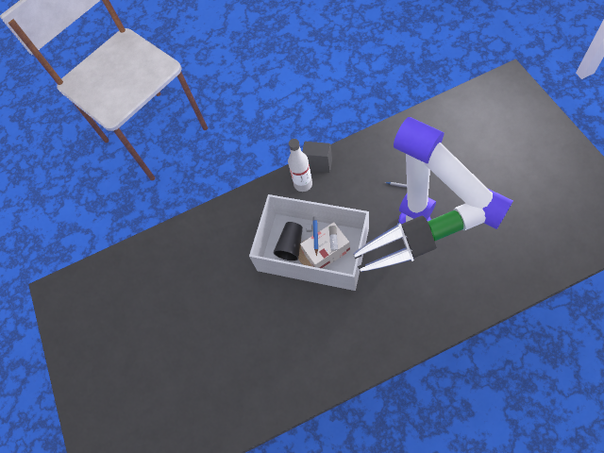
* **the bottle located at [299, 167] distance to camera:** 1.5 meters.
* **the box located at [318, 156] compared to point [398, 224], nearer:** Point [398, 224].
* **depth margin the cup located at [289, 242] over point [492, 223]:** 0.4 meters.
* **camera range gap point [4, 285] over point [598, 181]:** 0.9 meters.
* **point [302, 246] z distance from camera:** 1.5 meters.
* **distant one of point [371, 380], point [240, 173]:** Point [240, 173].
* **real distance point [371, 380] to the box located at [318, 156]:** 0.7 meters.
